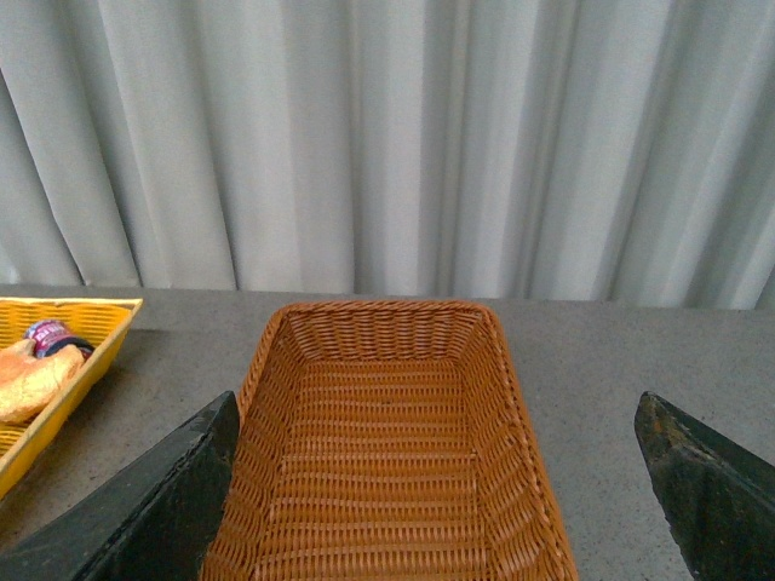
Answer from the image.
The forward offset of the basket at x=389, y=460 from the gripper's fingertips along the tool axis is 22 centimetres.
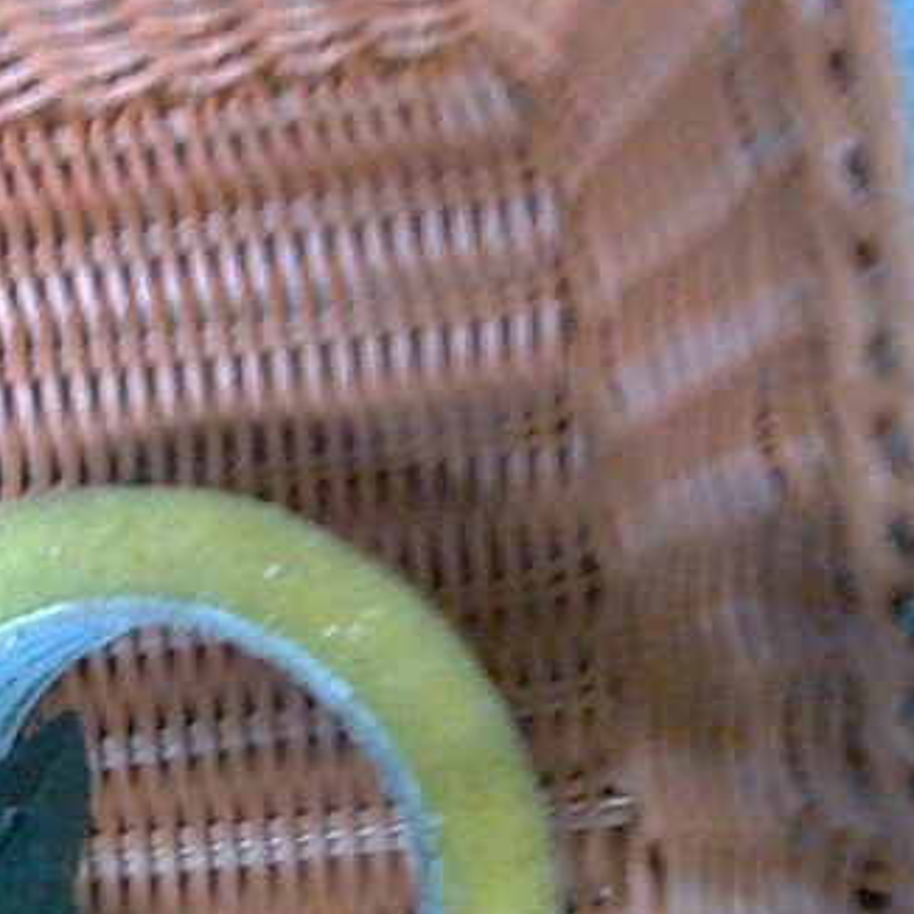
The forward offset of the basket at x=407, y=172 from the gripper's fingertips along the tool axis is 12 centimetres.
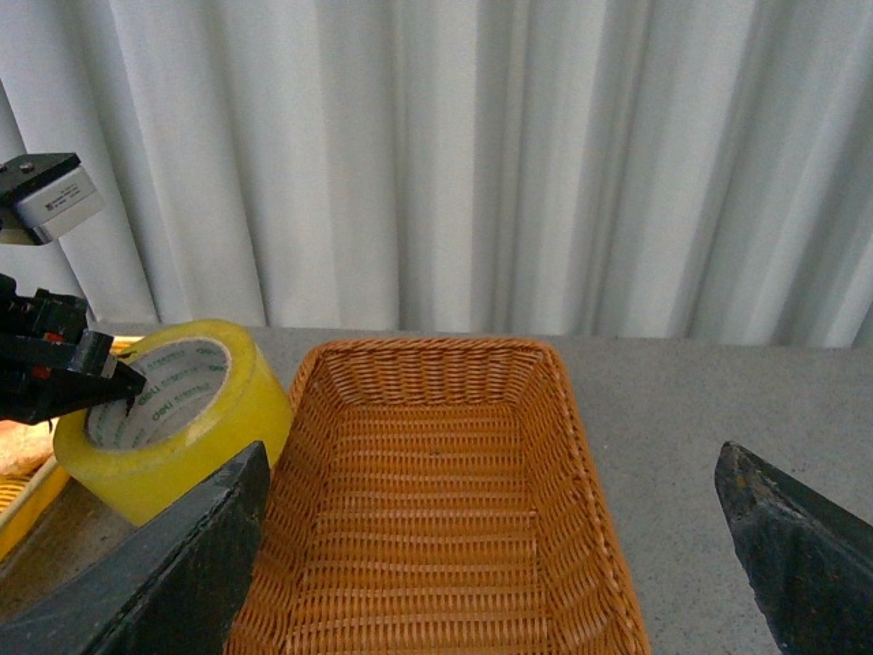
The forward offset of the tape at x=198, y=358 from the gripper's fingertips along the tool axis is 21 centimetres.
